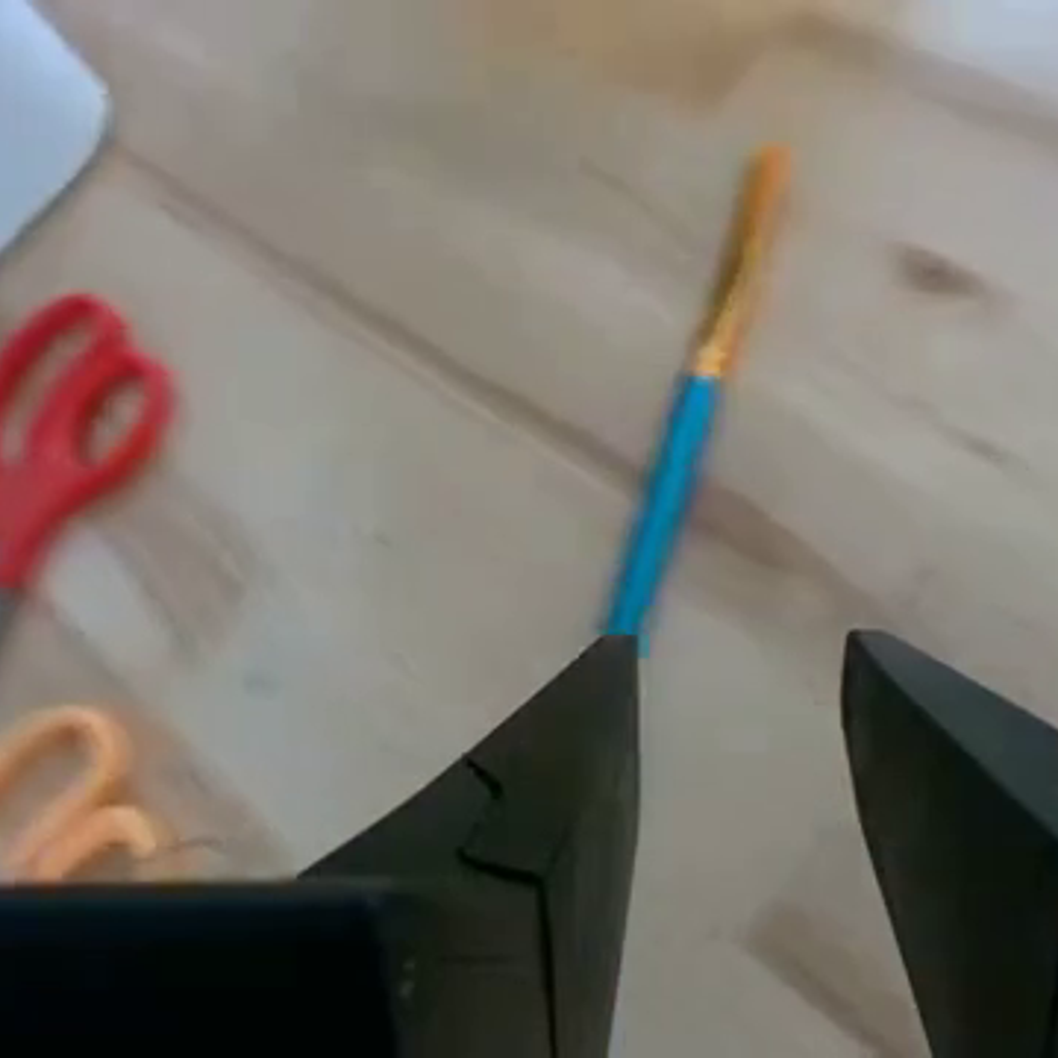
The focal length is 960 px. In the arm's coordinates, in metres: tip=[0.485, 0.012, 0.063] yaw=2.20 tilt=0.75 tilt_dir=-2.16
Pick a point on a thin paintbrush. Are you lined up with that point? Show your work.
Thin paintbrush: pixel (689, 442)
Going straight down, the gripper lands at: (848, 747)
Gap right in the image ≈ -0.028 m
Gap up in the image ≈ 0.061 m
Image right, in the arm's axes = (cos(yaw), sin(yaw)) = (cos(2.20), sin(2.20)) = (-0.589, 0.808)
Image up, in the arm's axes = (-sin(yaw), cos(yaw)) = (-0.808, -0.589)
Move = gap right × image right + gap up × image up = -0.028 × (-0.589, 0.808) + 0.061 × (-0.808, -0.589) = (-0.033, -0.059) m
Goal = tip + move = (0.485, 0.012) + (-0.033, -0.059) = (0.452, -0.047) m
Length of the move = √((-0.033)² + (-0.059)²) = 0.068 m
Lined up (within 0.02 m)? 0.068 ≥ 0.02, so no
